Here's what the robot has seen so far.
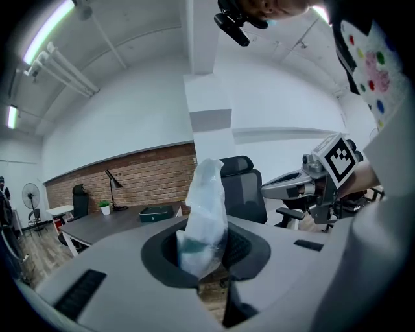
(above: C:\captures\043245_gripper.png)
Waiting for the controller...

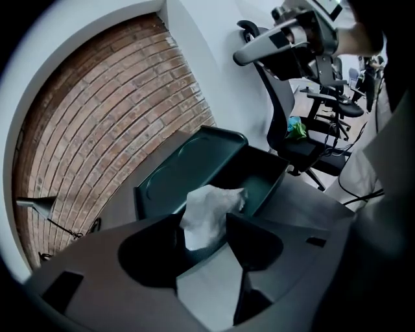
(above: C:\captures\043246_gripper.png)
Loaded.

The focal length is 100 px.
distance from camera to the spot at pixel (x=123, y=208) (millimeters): 323
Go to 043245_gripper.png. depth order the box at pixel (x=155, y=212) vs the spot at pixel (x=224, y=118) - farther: spot at pixel (x=224, y=118)
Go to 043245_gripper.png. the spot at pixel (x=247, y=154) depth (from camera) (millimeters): 1231
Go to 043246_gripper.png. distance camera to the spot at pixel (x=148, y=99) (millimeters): 390
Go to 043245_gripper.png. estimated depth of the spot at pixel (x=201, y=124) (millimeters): 951
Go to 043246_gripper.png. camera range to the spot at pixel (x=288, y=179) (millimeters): 160
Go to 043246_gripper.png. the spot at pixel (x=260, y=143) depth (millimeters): 811
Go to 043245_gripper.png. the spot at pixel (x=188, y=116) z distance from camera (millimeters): 1052
